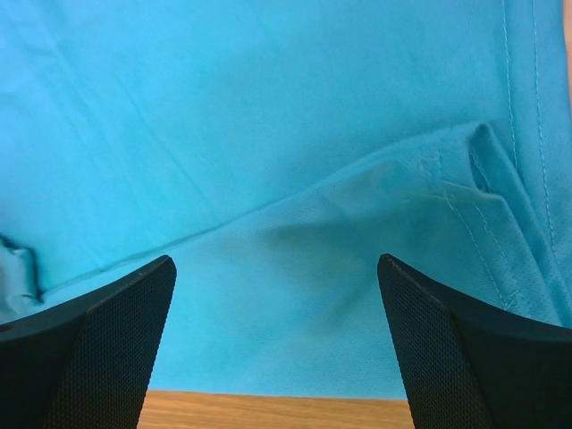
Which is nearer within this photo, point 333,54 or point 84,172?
point 333,54

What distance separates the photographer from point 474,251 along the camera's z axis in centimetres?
15.3

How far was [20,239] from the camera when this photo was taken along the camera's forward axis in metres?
0.31

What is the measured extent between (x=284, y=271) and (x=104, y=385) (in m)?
0.12

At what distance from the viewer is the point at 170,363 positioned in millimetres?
264

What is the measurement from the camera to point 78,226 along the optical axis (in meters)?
0.27

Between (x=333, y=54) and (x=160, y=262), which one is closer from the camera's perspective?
(x=160, y=262)

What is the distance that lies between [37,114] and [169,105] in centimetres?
13.0

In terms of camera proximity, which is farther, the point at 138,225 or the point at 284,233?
the point at 138,225

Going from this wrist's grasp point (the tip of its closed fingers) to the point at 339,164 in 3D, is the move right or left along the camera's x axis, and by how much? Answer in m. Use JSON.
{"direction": "right", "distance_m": 0.030}

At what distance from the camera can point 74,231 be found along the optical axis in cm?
27.1

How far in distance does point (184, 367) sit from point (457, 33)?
10.34 inches

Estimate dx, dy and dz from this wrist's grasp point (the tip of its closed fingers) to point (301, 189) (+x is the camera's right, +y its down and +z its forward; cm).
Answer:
(1.3, -3.4, 3.1)

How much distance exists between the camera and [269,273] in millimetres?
204

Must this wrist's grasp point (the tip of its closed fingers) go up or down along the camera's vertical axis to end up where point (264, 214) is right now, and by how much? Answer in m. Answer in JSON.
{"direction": "up", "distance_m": 0.021}

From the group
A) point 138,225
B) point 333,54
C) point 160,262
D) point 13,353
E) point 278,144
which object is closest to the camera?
point 13,353

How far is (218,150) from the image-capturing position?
197 mm

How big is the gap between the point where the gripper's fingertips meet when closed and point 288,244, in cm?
4.5

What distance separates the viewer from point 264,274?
0.21m

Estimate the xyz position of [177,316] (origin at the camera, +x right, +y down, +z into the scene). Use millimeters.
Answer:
(-79, 71, 248)

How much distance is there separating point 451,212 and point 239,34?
13.2cm

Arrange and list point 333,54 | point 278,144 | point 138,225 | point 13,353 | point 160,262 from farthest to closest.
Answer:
point 138,225, point 278,144, point 333,54, point 160,262, point 13,353

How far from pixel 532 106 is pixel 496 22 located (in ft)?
0.11

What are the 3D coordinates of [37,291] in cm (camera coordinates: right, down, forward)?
(-22.5, 6.8, 31.1)

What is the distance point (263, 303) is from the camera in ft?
0.69

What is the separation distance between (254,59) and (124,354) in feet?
0.47

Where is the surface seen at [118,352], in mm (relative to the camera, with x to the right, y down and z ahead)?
(-49, 39, 99)
